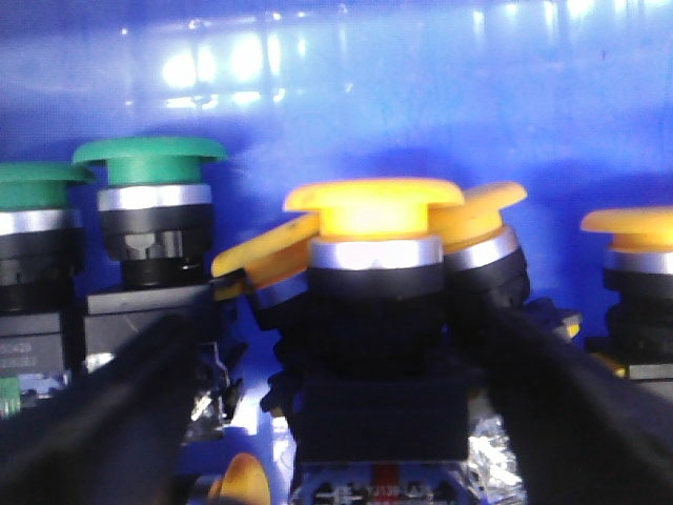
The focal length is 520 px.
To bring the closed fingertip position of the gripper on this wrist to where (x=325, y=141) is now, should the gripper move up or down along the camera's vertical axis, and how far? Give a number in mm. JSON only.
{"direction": "up", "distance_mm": 60}

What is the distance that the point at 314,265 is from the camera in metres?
0.105

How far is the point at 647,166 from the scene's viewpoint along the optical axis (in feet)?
0.500

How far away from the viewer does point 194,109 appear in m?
0.158

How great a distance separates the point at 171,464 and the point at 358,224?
61mm

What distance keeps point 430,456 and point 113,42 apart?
0.144 meters

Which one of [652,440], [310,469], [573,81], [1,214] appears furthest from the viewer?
[573,81]

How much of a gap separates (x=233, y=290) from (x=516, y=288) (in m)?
0.071

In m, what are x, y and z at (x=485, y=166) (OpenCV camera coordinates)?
(0.044, -0.019, 0.155)

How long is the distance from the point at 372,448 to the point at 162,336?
46 mm

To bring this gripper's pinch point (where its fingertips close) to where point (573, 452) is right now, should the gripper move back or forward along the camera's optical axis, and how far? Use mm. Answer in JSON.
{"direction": "back", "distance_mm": 34}

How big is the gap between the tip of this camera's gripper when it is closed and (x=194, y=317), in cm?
3.8

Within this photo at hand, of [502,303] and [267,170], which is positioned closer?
[502,303]

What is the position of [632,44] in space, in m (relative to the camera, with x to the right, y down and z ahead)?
(0.085, -0.054, 0.151)

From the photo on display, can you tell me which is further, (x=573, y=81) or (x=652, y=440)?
(x=573, y=81)

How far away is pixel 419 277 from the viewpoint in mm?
101

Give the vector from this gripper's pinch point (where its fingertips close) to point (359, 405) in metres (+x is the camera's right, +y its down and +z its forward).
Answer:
(0.005, 0.001, -0.016)

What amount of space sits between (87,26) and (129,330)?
0.312 feet

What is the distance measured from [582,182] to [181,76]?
124 millimetres

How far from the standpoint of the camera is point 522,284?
12.9cm

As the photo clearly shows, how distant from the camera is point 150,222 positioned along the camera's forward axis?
126 mm

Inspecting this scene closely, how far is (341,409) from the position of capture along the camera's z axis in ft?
0.328

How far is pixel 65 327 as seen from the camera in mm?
129

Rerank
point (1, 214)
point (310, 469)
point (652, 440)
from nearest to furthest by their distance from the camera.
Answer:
point (652, 440), point (310, 469), point (1, 214)

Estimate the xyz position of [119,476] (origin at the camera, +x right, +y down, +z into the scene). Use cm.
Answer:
(-3.4, 3.8, 8.2)

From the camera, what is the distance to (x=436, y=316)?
0.348 feet

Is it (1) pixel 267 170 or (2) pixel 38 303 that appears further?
(1) pixel 267 170
